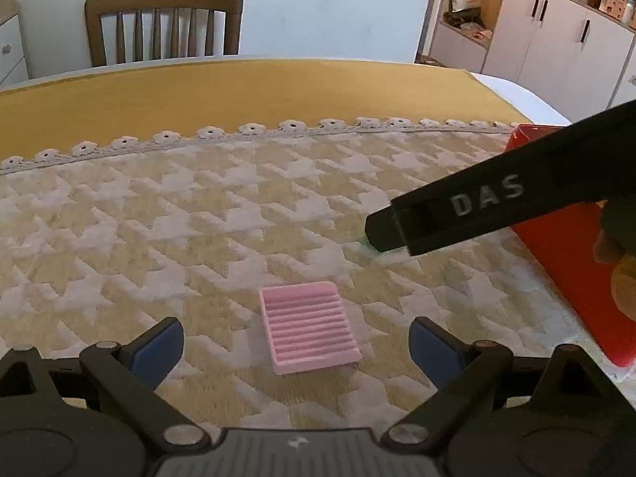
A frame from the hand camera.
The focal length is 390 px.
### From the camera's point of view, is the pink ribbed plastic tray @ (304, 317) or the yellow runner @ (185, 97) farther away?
The yellow runner.

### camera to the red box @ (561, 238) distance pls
21.2 centimetres.

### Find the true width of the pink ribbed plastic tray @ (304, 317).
3.8 centimetres.

